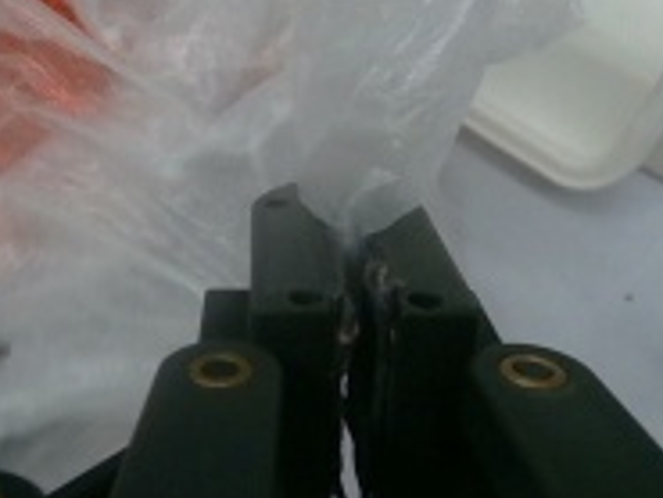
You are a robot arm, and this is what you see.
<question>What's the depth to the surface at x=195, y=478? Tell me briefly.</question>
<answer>Looks like 59 millimetres.</answer>
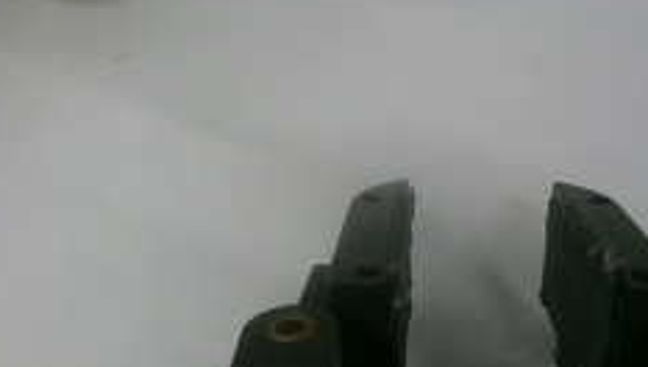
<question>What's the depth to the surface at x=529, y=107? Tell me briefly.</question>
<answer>Looks like 139 millimetres.</answer>
